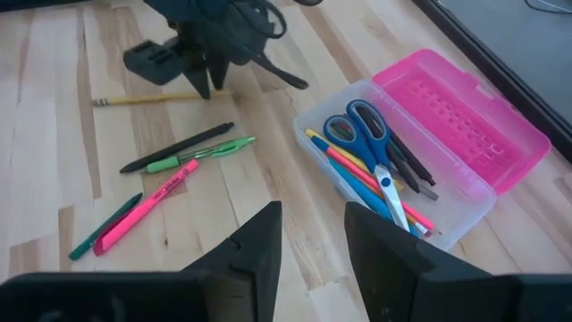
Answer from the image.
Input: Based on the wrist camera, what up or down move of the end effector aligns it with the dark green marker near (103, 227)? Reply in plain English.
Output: Go 0.114 m down.
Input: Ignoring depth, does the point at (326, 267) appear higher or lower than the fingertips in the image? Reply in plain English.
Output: The point at (326, 267) is lower in the image.
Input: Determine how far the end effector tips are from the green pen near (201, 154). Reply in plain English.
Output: It measures 0.272 m.
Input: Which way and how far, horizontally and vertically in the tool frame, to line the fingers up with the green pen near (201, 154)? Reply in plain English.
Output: In gripper coordinates, pointing the fingers straight at the green pen near (201, 154) calls for a shift of 0.115 m to the left and 0.059 m down.
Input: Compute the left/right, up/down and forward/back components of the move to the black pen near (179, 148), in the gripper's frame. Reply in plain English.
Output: In the end effector's own frame, reaching the black pen near (179, 148) takes a move of 0.143 m to the left, 0.052 m down and 0.243 m forward.
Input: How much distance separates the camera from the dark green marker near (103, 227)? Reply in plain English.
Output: Looks like 0.302 m.
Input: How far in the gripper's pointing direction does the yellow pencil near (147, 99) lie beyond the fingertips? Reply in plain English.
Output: 0.301 m along the approach axis.
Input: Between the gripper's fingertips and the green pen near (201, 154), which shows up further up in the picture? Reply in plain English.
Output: In the picture, the green pen near (201, 154) appears further up.
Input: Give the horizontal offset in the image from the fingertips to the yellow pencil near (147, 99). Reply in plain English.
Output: 0.200 m to the left, more or less.
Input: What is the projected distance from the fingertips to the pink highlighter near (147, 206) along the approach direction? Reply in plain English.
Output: About 0.181 m.
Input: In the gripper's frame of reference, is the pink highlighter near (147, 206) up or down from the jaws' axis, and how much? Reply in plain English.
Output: The TCP, moving up or down in the gripper's frame to center on the pink highlighter near (147, 206), needs to go 0.099 m down.
